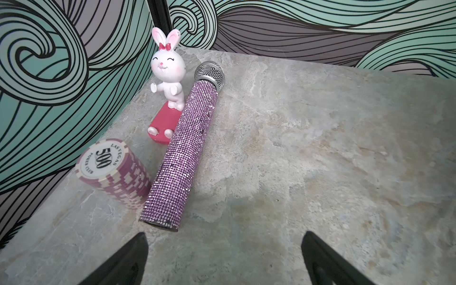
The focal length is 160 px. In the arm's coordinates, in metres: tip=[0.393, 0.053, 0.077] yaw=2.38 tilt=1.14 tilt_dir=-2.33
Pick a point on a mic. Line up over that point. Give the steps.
Mic: at (182, 148)
Spot straight below the gripper: (226, 252)
Gap right in the picture: about -0.047 m
Gap up in the picture: about 0.090 m
Picture right, in the arm's axes = (cos(yaw), sin(yaw)) = (cos(2.38), sin(2.38)) = (-0.724, 0.690)
Picture up, in the arm's axes = (-sin(yaw), cos(yaw)) = (-0.690, -0.724)
Move = gap right * picture right + gap up * picture up = -0.047 * (-0.724, 0.690) + 0.090 * (-0.690, -0.724) = (-0.028, -0.098) m
Target = tip + move = (0.393, 0.053) + (-0.028, -0.098) = (0.365, -0.045) m
Distance to move = sqrt((-0.028)^2 + (-0.098)^2) = 0.102 m
Lined up before moving (within 0.02 m)? 0.102 >= 0.02, so no
